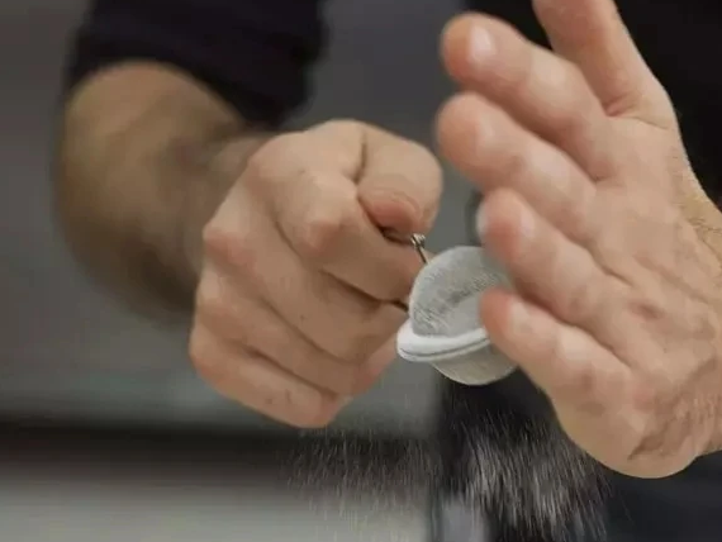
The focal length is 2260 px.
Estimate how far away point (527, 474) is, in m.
0.862
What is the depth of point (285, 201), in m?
0.784
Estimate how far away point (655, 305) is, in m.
0.646
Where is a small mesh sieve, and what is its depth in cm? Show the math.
Pixel: (454, 318)
Endpoints: (451, 248), (460, 383)
Apparent span = √((460 − 451)² + (383 − 248)²) = 135 px
True span ≈ 4.0 cm
Distance = focal length × true span / apparent span = 2260 × 4.0 / 135 = 67.0 cm
